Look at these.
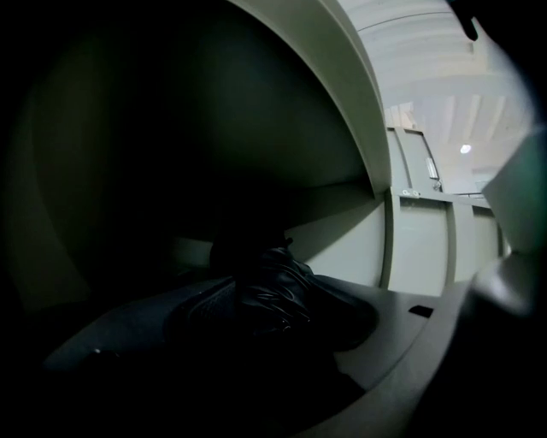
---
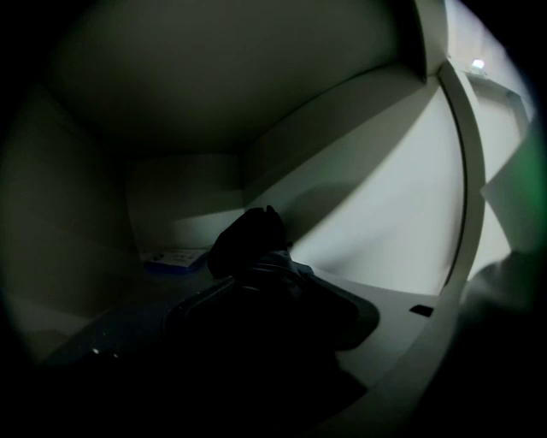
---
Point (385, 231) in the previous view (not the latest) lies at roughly 130 millimetres from the camera.
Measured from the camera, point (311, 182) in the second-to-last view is 213 millimetres away.
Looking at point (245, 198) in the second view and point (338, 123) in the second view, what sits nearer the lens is point (338, 123) in the second view.
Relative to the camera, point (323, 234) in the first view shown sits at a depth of 196 millimetres.
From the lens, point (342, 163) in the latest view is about 121 millimetres away.
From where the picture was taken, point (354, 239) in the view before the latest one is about 159 millimetres away.
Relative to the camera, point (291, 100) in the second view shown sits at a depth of 131 millimetres.
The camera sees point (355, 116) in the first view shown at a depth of 63 millimetres.
